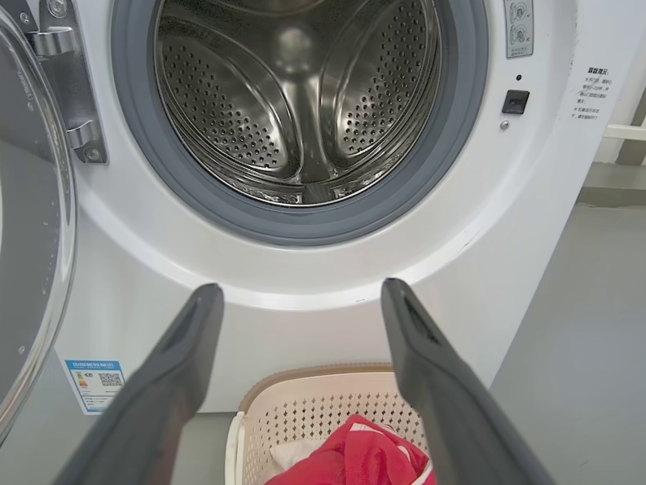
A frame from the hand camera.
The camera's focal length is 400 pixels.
> How far away does point (x=488, y=236) sit from the point where this was shot?
Approximately 16.6 in
> Judging by depth only, is point (x=313, y=431) nearer to the viewer than point (x=125, y=72)? Write 1 for yes and 0 for no.
0
> Depth of point (x=260, y=209) from the viewer?
Approximately 16.1 in
> Between point (x=211, y=420) and point (x=497, y=294), what's closest to the camera?
Point (x=497, y=294)
> Tell me the distance from the viewpoint to point (x=516, y=375).
Approximately 26.0 in
> Quick check: how far is point (x=497, y=294) from point (x=260, y=209)?
Approximately 11.4 in
